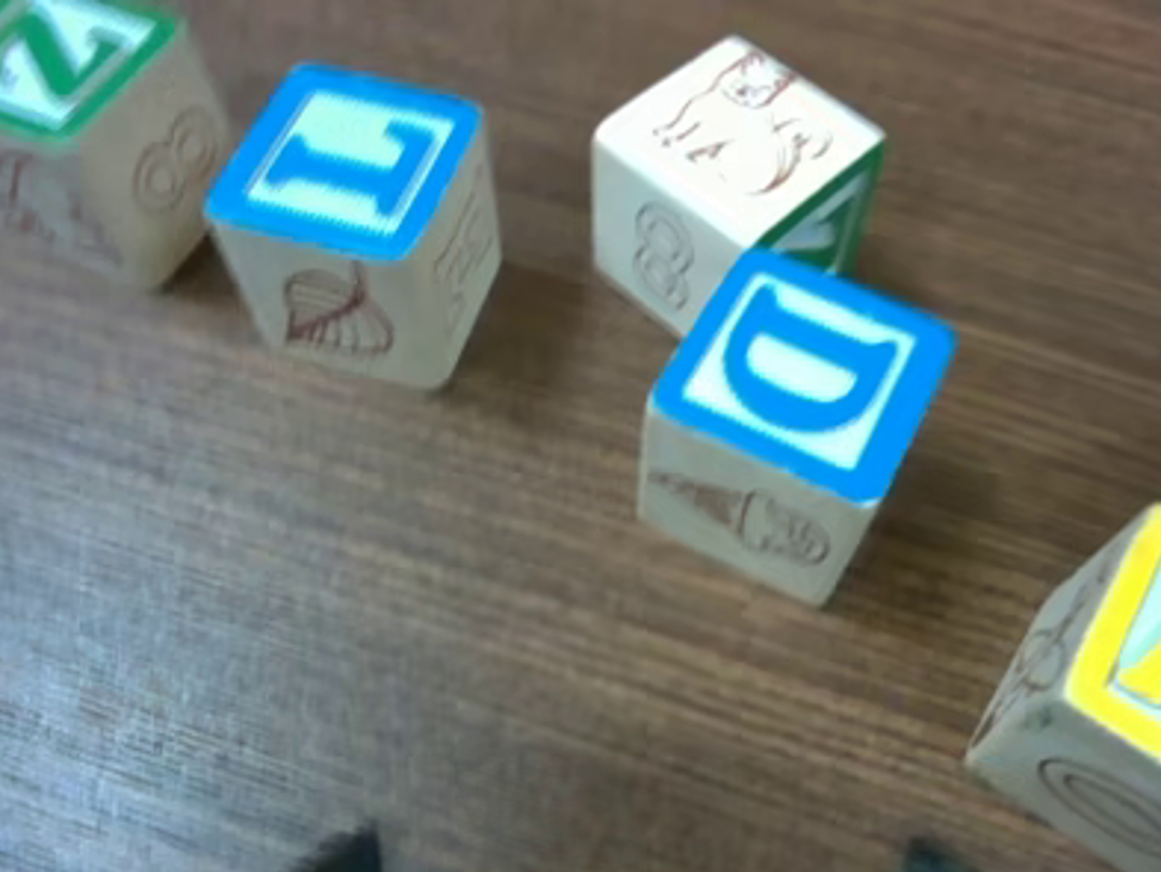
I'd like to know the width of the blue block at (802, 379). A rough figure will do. Roughly 0.03 meters.
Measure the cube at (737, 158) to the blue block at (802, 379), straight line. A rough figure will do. Roughly 0.04 meters.
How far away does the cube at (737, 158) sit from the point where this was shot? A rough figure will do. Roughly 0.13 meters.
